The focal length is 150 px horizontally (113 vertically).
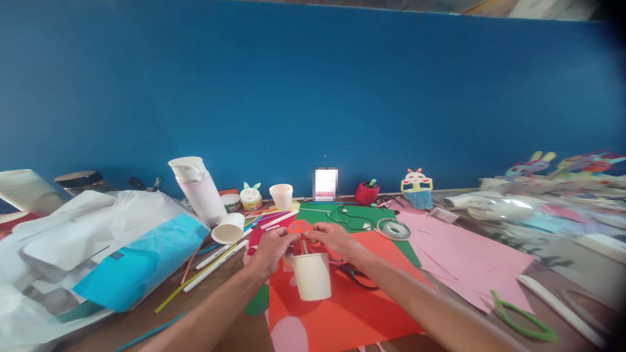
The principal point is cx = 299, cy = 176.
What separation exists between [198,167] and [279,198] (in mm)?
241

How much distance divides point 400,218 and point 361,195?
5.27 inches

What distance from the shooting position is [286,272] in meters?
0.298

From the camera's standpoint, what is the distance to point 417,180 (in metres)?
0.494

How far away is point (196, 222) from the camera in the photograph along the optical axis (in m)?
0.347

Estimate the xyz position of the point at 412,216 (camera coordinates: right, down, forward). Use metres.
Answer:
(0.340, 0.162, 0.462)

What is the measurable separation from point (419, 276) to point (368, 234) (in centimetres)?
12.9

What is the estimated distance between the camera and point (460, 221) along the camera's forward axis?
436mm

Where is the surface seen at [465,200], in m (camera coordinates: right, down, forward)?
(0.486, 0.095, 0.450)

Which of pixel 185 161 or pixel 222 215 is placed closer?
pixel 185 161

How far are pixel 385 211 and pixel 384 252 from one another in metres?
0.169

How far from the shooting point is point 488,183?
0.531 m

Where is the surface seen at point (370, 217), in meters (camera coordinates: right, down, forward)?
(0.209, 0.162, 0.452)

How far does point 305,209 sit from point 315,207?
36 millimetres

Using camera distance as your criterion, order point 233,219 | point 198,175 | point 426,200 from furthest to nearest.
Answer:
point 426,200
point 233,219
point 198,175

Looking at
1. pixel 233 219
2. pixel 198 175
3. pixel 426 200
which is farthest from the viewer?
pixel 426 200

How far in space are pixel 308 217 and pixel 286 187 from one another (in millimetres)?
136

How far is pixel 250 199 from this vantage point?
1.539ft

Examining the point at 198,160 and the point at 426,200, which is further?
the point at 426,200

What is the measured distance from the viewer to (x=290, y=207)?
1.624 feet

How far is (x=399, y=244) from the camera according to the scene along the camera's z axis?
1.212 ft

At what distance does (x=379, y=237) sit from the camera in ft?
1.270
